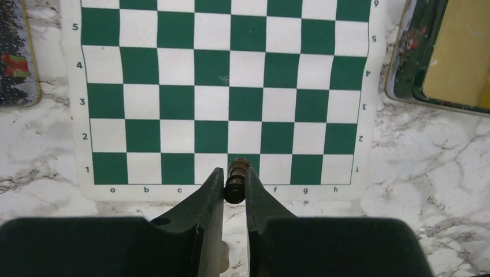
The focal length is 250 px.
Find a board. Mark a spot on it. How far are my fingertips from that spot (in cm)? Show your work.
Where the fingertips would meet: at (235, 173), depth ≈ 14.9 cm
Board: at (213, 81), depth ≈ 26.7 cm
Ahead = object depth - fingertip depth = 26.7 - 14.9 = 11.8 cm
Right of the fingertips ≈ -2.9 cm
Down from the fingertips ≈ -8.3 cm
Straight-line distance = √(ahead² + right² + down²) = √(11.8² + (-2.9)² + (-8.3)²) = 14.7 cm
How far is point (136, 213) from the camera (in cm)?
29.0
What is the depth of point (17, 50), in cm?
22.8
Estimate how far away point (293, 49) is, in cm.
26.7
